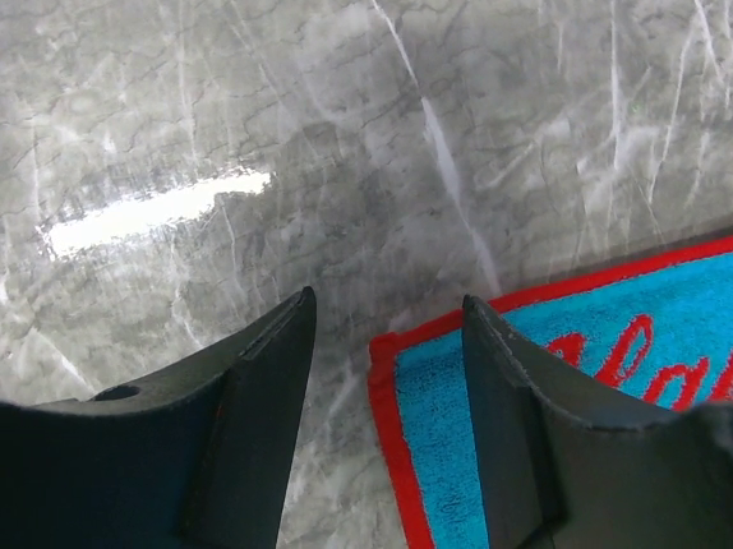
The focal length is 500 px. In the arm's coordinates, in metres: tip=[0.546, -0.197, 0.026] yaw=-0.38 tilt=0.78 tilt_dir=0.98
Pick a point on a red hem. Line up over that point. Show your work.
Red hem: pixel (385, 350)
Spot straight below the gripper: (382, 298)
Offset right in the image ≈ 0.001 m
Offset up in the image ≈ -0.018 m
Image right, in the arm's axes = (cos(yaw), sin(yaw)) = (cos(-0.38), sin(-0.38)) = (0.929, -0.371)
Image up, in the arm's axes = (-sin(yaw), cos(yaw)) = (0.371, 0.929)
Move = offset right · image right + offset up · image up = 0.001 · (0.929, -0.371) + (-0.018) · (0.371, 0.929) = (-0.006, -0.017) m
New position = tip + move = (0.546, -0.197) + (-0.006, -0.017) = (0.540, -0.214) m
Distance to move = √((-0.006)² + (-0.017)²) = 0.018 m
Lined up to begin with (within 0.02 m)? 0.018 < 0.02, so yes
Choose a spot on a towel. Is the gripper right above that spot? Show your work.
Towel: pixel (705, 322)
Spot straight below the gripper: (382, 298)
Offset right in the image ≈ 0.118 m
Offset up in the image ≈ -0.013 m
Image right, in the arm's axes = (cos(yaw), sin(yaw)) = (cos(-0.38), sin(-0.38)) = (0.929, -0.371)
Image up, in the arm's axes = (-sin(yaw), cos(yaw)) = (0.371, 0.929)
Move = offset right · image right + offset up · image up = 0.118 · (0.929, -0.371) + (-0.013) · (0.371, 0.929) = (0.105, -0.056) m
New position = tip + move = (0.546, -0.197) + (0.105, -0.056) = (0.651, -0.253) m
Distance to move = √(0.105² + (-0.056)²) = 0.119 m
Lined up (within 0.02 m)? 0.119 ≥ 0.02, so no
